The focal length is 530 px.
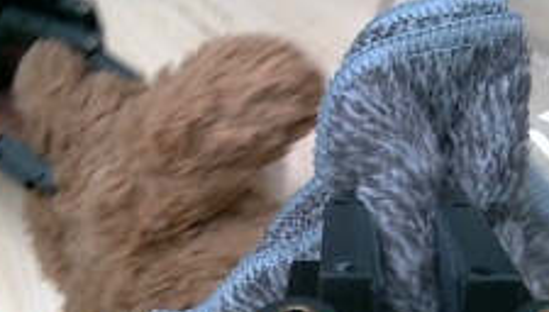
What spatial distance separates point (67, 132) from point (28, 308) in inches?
5.23

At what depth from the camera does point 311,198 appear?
0.119 metres

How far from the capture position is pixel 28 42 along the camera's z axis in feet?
0.944

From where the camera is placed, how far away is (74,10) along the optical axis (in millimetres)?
287

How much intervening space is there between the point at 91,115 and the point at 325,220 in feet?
0.603

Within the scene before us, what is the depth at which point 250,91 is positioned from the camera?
0.648 ft

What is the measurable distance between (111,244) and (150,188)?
0.088 ft

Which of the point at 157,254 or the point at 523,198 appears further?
the point at 157,254

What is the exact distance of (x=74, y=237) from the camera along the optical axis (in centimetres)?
22.7

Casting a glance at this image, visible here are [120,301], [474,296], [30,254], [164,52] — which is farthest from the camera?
[164,52]

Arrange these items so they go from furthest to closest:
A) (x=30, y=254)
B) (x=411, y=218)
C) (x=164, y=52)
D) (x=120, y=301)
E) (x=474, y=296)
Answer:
(x=164, y=52)
(x=30, y=254)
(x=120, y=301)
(x=411, y=218)
(x=474, y=296)

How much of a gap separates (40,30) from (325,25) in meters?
0.268

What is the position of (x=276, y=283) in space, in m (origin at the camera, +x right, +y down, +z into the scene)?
(0.001, 0.025, 0.104)

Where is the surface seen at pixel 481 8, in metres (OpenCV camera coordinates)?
(0.044, -0.031, 0.110)

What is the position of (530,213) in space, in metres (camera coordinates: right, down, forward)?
(0.058, 0.013, 0.114)

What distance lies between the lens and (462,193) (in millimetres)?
105

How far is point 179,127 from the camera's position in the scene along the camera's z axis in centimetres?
20.0

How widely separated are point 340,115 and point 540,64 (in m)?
0.360

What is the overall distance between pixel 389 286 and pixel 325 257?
0.014 m

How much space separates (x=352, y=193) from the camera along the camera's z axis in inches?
4.01

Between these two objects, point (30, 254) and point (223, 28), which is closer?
point (30, 254)

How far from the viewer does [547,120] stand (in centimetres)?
35.7
